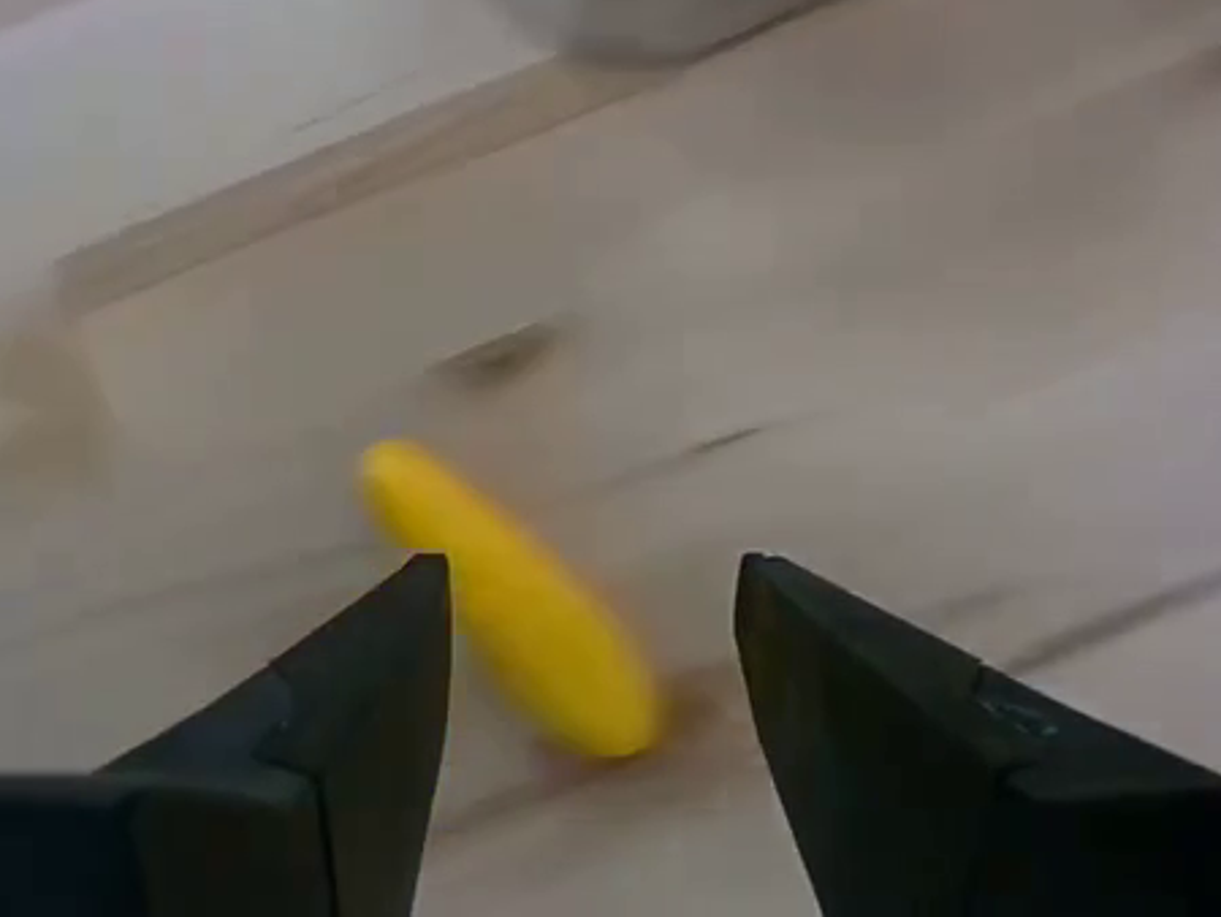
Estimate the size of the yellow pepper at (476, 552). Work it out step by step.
Real span: about 6.7 cm
Endpoints: (387, 440), (638, 753)
Span in pixels = sqrt((638 - 387)^2 + (753 - 440)^2) = 401 px
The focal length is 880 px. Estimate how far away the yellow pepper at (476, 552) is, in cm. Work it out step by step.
Depth = focal length * real span / span in pixels = 880 * 6.7 / 401 = 14.7 cm
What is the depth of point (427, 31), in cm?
15.8
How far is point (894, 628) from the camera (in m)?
0.08
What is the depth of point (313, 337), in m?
0.15
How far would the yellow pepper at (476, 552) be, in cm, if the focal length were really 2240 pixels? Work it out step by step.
Depth = focal length * real span / span in pixels = 2240 * 6.7 / 401 = 37.4 cm
